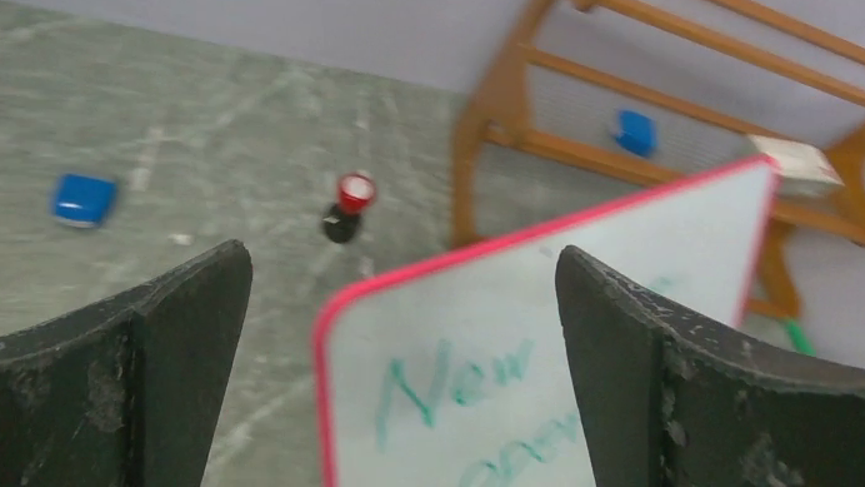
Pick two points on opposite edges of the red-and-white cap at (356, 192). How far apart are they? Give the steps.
Real size ≈ 3.9 cm
Opposite edges: (356, 172), (356, 213)
Size in the image = 213 − 172 = 41 px
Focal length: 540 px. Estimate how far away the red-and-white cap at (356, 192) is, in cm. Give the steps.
Distance = focal length × real size ÷ size in the image = 540 × 3.9 ÷ 41 = 51.4 cm
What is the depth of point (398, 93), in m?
0.720
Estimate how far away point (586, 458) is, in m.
0.425
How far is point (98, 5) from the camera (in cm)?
60.4
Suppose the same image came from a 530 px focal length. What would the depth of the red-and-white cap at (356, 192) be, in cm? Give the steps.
Distance = focal length × real size ÷ size in the image = 530 × 3.9 ÷ 41 = 50.4 cm
